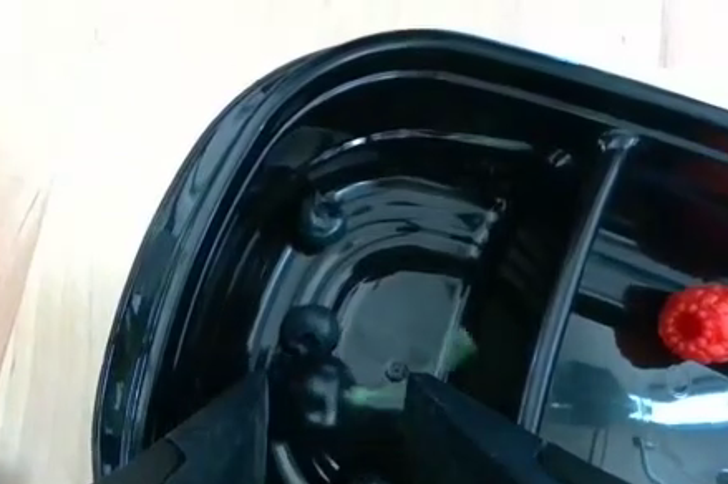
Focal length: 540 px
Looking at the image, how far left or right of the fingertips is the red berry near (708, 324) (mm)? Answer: right by 107 mm
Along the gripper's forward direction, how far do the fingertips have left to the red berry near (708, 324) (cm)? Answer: about 4.3 cm
